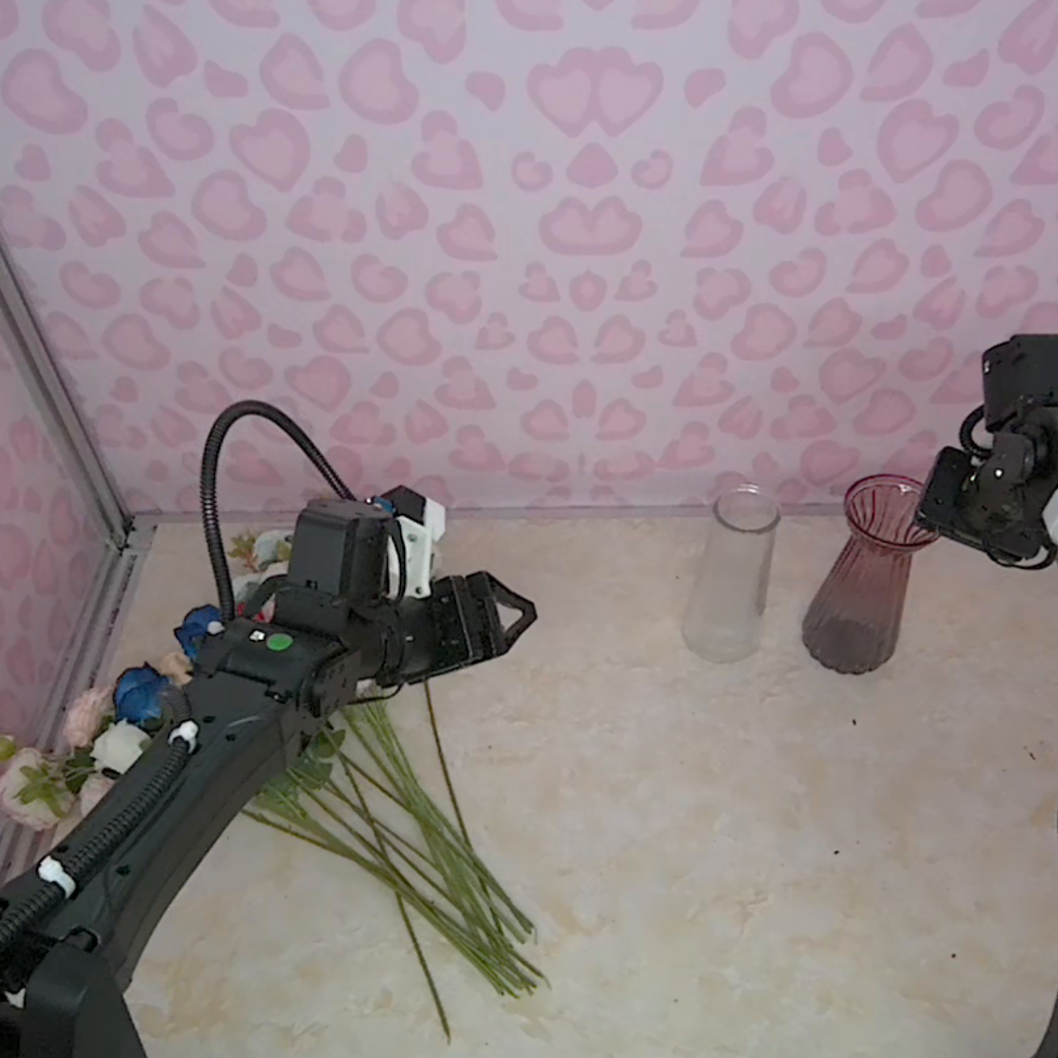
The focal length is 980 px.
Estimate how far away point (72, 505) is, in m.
1.19
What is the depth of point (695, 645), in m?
1.10
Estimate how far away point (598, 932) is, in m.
0.89
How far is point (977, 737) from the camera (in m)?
1.04
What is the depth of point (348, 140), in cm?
92.0
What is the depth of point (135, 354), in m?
1.09
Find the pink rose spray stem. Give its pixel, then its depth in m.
(358, 795), 0.967 m
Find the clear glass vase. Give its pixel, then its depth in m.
(723, 616), 1.091 m
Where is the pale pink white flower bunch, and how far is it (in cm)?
(81, 778), 95.3 cm
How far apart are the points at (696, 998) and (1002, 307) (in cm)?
78.1
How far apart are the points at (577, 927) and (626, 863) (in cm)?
8.0
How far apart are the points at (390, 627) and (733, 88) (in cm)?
59.5
